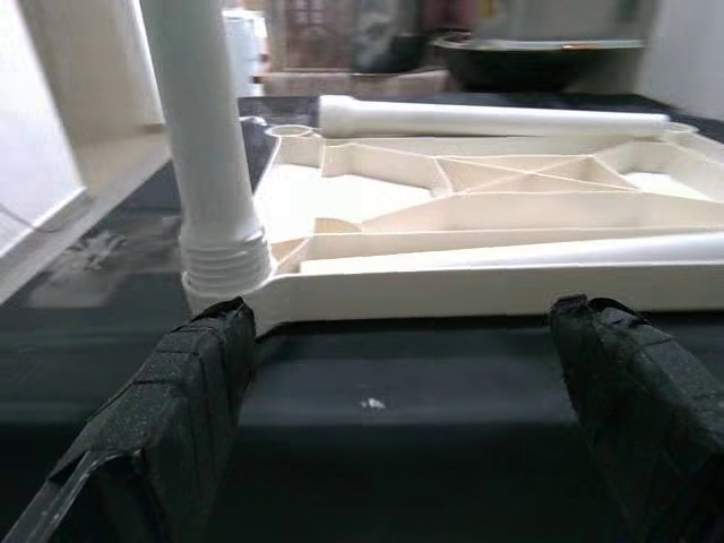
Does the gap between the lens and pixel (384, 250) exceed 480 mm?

no

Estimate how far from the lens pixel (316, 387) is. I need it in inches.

Roughly 9.1 in.

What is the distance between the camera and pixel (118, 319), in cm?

Roughly 28.7 cm.

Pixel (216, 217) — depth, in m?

I'd estimate 0.221 m.

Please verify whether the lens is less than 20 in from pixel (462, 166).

yes

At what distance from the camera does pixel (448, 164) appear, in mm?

That's 434 mm.

